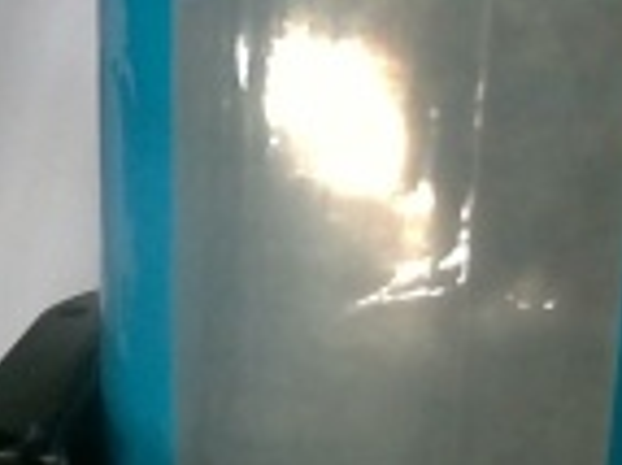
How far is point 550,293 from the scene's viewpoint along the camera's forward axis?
0.191ft

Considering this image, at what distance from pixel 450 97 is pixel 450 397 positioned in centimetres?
1.9

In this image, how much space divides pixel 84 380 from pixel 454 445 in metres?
0.03

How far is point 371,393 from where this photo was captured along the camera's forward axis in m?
0.06

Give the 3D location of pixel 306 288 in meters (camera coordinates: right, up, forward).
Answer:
(0.000, -0.004, 0.061)

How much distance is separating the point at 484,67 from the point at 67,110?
221mm

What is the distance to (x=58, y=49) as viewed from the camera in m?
0.27

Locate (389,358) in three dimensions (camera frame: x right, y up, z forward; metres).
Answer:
(0.005, -0.008, 0.060)

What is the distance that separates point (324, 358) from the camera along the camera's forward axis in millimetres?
61

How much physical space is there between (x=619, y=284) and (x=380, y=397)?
0.02 metres

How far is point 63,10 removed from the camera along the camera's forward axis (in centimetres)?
26.9

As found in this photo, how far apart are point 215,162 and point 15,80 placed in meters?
0.22

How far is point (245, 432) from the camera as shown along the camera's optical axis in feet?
0.21

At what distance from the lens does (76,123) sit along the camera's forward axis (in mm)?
261

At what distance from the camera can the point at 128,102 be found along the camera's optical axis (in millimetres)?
66

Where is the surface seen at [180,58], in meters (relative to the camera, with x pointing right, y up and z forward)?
(-0.008, 0.011, 0.062)

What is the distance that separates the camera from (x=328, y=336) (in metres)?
0.06
